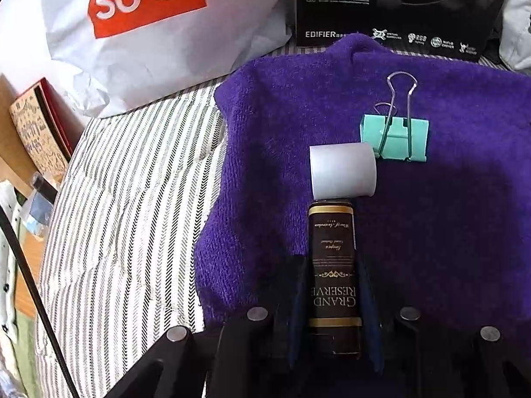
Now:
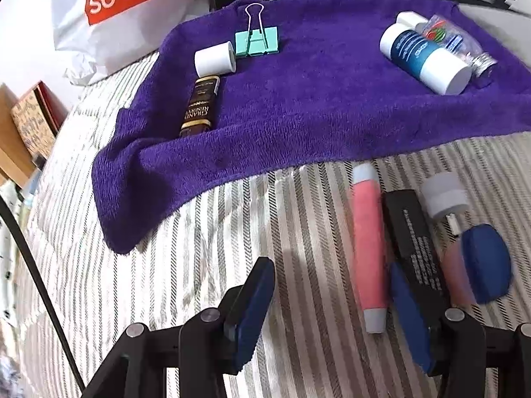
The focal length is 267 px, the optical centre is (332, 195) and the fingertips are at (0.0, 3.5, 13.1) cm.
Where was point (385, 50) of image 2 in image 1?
out of view
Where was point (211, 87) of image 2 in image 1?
[349, 238]
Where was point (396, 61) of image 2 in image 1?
out of view
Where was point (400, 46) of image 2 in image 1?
out of view
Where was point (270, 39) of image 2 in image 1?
[416, 139]
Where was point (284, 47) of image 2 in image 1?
[428, 153]
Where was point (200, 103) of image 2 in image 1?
[337, 276]
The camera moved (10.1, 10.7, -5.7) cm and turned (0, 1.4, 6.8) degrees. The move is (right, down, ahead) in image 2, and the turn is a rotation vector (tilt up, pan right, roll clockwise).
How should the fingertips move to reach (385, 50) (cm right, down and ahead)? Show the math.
Same point in image 1: out of view, so can't triangulate
Depth by eye ≈ 19.9 cm
Right of the camera ≈ 4.5 cm
Down from the camera ≈ -12.4 cm
Offset = (right, down, depth) - fingertips = (4.5, -12.4, 19.9) - (0.0, 3.5, 13.1) = (4.5, -15.9, 6.8) cm
Is that point where the fingertips would close? no
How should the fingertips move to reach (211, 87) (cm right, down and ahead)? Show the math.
Same point in image 1: (349, 238)
Lens distortion: too large to triangulate
Depth by eye ≈ 18.2 cm
Right of the camera ≈ -9.5 cm
Down from the camera ≈ -8.5 cm
Offset = (right, down, depth) - fingertips = (-9.5, -8.5, 18.2) - (0.0, 3.5, 13.1) = (-9.5, -12.0, 5.1) cm
Is that point where the fingertips would close? no
